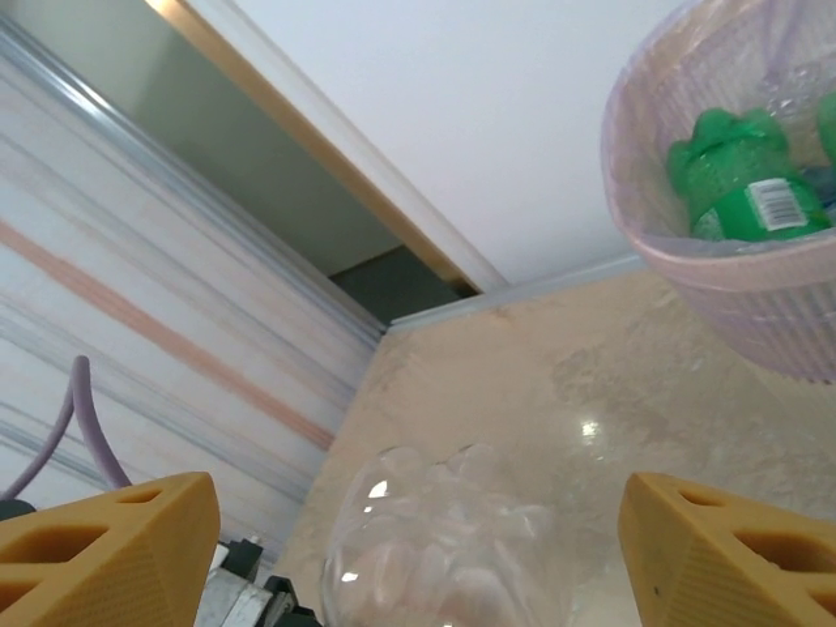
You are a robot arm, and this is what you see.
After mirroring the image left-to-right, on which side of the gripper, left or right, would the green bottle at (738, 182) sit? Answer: left
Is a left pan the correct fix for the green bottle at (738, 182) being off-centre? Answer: no
